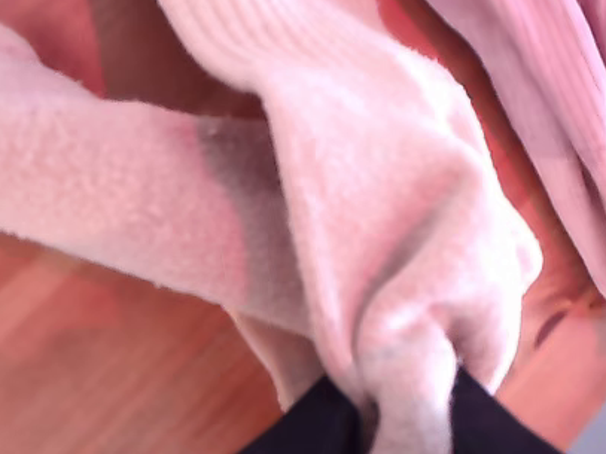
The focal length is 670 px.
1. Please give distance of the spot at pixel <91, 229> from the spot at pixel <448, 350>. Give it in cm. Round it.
roughly 6 centimetres
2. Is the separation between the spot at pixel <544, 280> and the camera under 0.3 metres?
yep
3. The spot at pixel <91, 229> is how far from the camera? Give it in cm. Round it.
roughly 12 centimetres
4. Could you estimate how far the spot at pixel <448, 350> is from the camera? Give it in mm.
roughly 104 millimetres
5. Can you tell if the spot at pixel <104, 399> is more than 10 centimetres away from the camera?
yep
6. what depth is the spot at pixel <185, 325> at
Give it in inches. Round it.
roughly 7 inches
